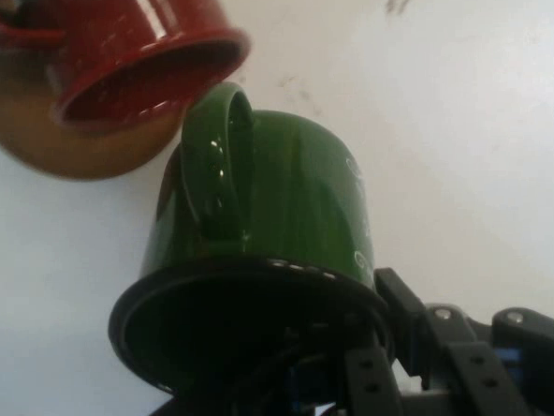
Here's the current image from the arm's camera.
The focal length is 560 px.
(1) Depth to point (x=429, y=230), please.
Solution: 34.9 cm
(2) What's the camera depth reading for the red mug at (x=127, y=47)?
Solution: 22.3 cm
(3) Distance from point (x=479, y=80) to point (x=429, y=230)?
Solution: 9.3 cm
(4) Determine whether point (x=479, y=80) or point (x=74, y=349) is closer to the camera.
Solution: point (x=479, y=80)
